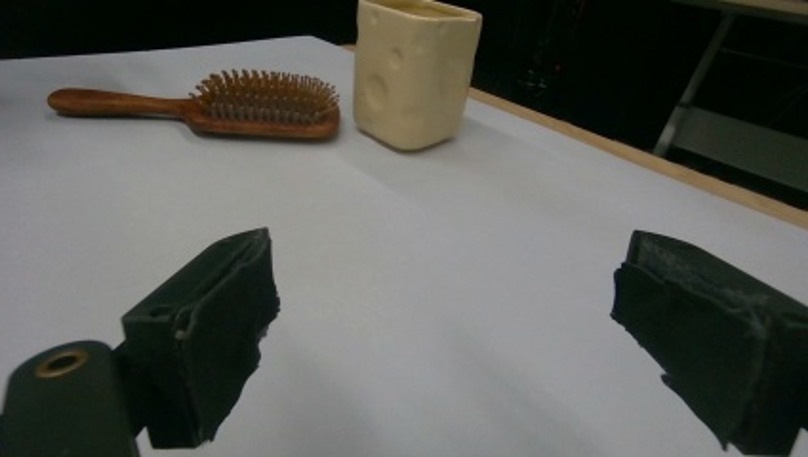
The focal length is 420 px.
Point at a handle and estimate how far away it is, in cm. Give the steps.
Location: (75, 101)
Edge pixels: (48, 101), (185, 101)
Size in pixels = 185 − 48 = 137 px
Actual size ≈ 10.9 cm
Depth = focal length × actual size / size in pixels = 420 × 10.9 / 137 = 33.4 cm
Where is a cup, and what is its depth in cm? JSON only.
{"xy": [416, 33], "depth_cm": 30.2}
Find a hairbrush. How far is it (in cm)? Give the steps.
Location: (254, 103)
Edge pixels: (54, 92), (338, 107)
Size in pixels = √((338 − 54)² + (107 − 92)²) = 284 px
Actual size ≈ 23.9 cm
Depth = focal length × actual size / size in pixels = 420 × 23.9 / 284 = 35.3 cm
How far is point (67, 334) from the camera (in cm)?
18.4
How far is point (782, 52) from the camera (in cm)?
123.6
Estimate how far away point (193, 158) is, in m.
0.318
